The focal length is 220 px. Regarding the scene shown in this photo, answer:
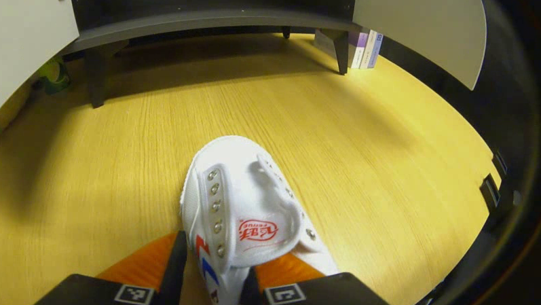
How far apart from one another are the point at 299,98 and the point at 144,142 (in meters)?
0.23

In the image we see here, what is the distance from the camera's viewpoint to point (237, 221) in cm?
12.5

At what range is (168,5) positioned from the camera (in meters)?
0.28

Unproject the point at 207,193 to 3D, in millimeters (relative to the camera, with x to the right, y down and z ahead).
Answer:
(-43, 34, 145)

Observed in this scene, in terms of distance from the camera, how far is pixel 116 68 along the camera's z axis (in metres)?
0.32

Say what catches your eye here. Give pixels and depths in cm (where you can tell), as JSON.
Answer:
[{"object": "wooden table", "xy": [181, 110], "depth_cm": 26.0}, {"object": "yellow plush toy", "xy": [7, 114]}, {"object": "white shoe", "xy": [242, 212], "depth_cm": 13.0}]

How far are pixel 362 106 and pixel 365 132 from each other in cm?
7.1

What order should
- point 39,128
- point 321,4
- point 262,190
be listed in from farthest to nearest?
1. point 321,4
2. point 39,128
3. point 262,190

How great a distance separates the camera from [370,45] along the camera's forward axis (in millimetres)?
402

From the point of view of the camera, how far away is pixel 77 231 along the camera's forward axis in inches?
5.04

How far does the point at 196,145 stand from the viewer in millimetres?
227

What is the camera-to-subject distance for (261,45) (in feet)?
1.49

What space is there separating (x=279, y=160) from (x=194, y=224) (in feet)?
0.41

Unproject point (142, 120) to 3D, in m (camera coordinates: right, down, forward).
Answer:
(-0.161, -0.045, 0.236)

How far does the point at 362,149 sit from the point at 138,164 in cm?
26.8

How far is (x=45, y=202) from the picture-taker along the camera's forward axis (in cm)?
12.9

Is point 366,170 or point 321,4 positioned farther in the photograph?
point 321,4

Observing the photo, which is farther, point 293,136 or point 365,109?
point 365,109
